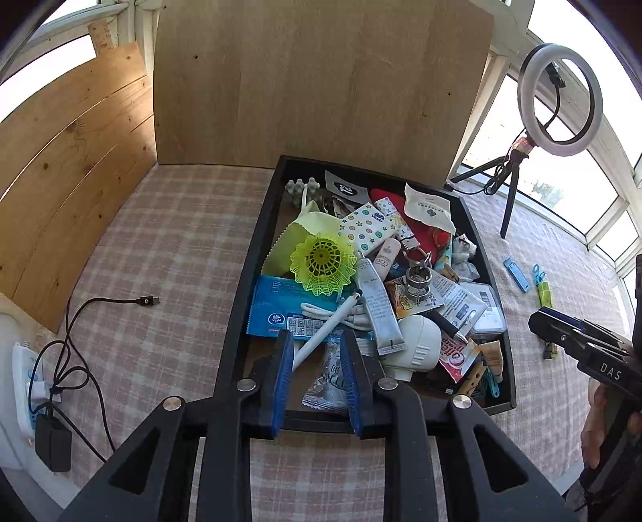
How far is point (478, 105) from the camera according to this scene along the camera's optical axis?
329 mm

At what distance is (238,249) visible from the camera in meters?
0.299

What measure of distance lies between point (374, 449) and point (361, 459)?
0.055 feet

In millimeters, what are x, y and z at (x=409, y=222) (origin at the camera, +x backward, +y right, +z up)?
(-300, 121, 65)

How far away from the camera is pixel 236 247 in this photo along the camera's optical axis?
0.300 m

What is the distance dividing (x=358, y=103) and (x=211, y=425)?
0.406 m

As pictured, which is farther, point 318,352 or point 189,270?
point 189,270

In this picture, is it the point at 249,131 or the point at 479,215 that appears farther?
the point at 479,215

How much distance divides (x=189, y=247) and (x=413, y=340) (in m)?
0.283

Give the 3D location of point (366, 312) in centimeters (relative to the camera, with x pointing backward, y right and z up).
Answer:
(-22.0, 4.5, -3.6)

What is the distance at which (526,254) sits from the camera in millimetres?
403

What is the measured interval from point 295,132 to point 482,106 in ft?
1.242

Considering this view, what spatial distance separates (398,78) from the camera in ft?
0.892

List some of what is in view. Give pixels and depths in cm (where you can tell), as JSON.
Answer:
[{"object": "ring light", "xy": [562, 100]}, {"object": "pale wood panel", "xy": [313, 80], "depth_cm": 28.7}]

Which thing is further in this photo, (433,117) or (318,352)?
(433,117)

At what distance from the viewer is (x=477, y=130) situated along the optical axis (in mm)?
366

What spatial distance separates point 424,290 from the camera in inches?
9.61

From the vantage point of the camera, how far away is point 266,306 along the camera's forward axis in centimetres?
22.8
